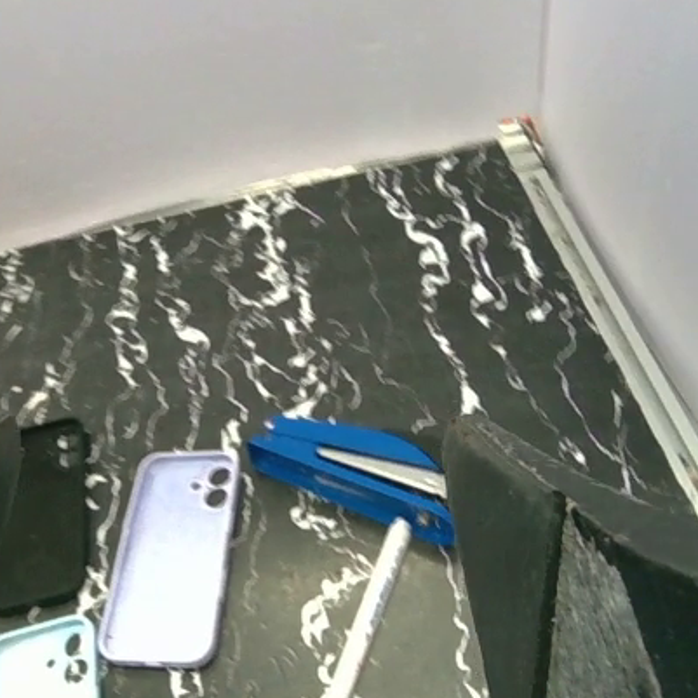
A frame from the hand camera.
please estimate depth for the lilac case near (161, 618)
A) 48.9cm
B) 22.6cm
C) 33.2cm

A)

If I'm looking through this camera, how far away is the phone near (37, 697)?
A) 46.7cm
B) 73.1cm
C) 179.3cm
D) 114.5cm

A)

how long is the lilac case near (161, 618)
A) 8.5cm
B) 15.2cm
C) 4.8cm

B)

